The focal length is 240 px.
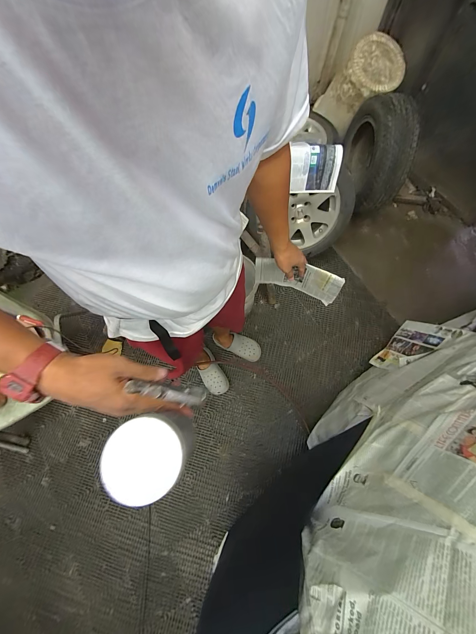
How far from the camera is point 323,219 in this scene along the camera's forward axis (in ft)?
4.335

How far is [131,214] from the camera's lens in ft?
0.759

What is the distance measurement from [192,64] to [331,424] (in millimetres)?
1023

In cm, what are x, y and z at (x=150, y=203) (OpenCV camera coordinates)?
(-8.2, -10.6, 22.8)

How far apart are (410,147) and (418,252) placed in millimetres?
687

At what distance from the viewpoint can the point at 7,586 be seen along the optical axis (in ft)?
3.562

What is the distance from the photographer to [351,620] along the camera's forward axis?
1.038 feet

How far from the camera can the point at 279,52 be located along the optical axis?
0.228 meters

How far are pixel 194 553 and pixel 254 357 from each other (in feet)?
3.032

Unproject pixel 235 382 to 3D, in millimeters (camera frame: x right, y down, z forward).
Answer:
(-12, 361, 1333)

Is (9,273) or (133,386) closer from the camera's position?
(133,386)

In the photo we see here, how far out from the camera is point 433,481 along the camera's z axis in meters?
0.403

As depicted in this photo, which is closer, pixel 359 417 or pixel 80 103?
pixel 80 103

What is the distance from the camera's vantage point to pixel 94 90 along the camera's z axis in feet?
0.512

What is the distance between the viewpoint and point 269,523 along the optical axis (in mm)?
1063

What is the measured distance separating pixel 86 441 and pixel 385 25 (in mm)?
2838

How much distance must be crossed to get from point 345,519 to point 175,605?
3.666ft

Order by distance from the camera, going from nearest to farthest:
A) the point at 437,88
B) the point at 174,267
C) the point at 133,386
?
the point at 133,386, the point at 174,267, the point at 437,88

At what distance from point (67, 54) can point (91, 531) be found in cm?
166.7

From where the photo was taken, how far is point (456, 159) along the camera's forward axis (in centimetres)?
145.2

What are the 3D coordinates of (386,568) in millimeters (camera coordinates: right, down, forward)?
(213, 360, 343)

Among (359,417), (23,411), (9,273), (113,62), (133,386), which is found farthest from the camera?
(9,273)

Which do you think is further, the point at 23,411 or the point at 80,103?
the point at 23,411
